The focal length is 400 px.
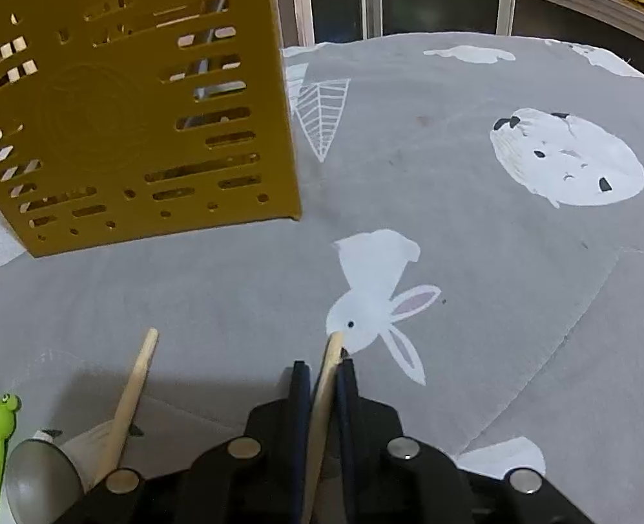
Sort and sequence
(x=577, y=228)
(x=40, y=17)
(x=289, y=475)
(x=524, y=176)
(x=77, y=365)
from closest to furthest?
(x=289, y=475)
(x=40, y=17)
(x=77, y=365)
(x=577, y=228)
(x=524, y=176)

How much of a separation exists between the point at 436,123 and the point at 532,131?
0.061 metres

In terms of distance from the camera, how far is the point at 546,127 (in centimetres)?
20.9

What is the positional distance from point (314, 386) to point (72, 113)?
13.3 centimetres

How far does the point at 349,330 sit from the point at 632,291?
0.125 metres

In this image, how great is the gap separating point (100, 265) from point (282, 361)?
0.101 meters

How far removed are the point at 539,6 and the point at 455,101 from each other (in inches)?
38.60

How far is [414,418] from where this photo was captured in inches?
4.46

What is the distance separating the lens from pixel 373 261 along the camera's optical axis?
15.3 centimetres

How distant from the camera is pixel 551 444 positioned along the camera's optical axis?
0.101 m

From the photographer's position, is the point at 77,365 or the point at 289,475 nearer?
the point at 289,475

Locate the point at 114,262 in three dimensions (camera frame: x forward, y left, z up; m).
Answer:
(0.165, 0.095, 0.000)

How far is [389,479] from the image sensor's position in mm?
70

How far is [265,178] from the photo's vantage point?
159 mm

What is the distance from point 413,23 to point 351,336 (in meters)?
1.380

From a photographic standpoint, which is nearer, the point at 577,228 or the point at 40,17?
the point at 40,17

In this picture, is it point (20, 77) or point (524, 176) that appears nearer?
point (20, 77)

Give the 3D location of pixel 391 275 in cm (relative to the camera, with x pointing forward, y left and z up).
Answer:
(14.8, -2.6, -0.5)

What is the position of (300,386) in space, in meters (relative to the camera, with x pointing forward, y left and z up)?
(0.108, 0.006, -0.035)

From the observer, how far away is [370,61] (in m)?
0.265

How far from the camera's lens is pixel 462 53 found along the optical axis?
275 millimetres

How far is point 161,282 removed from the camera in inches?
6.11

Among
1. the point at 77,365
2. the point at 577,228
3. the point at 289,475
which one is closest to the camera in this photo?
the point at 289,475
